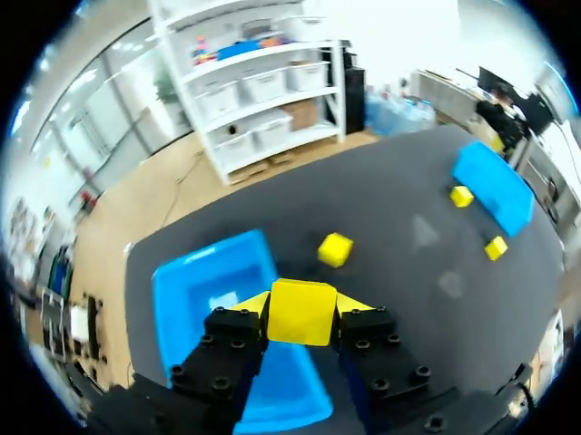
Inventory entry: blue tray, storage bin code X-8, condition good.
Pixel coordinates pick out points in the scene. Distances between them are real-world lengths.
Any idea how far the spot at pixel 359,234 is from the spot at pixel 441,130? Tell me briefly.
Answer:
Straight line: 55 cm.
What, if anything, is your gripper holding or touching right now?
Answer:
A yellow block.
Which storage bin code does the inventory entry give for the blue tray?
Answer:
Bin code X-8.
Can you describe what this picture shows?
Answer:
A black gripper holds a yellow block above a dark table with blue trays and more yellow blocks on it, in a bright room with white shelves, a wooden-looking floor and a person seated in the background.
distance camera the spot at pixel 315,299
Tell me briefly.
Answer:
Approximately 9 cm.
Camera-to-yellow cube @ 302,304 range? Tell me briefly.
Answer:
Roughly 9 cm from the viewpoint.
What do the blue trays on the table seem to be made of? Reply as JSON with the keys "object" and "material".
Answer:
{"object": "blue trays", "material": "plastic"}
Find the distance between the yellow cube @ 302,304 and the spot at pixel 393,177. Answer in a sentence.
Answer:
They're about 36 cm apart.
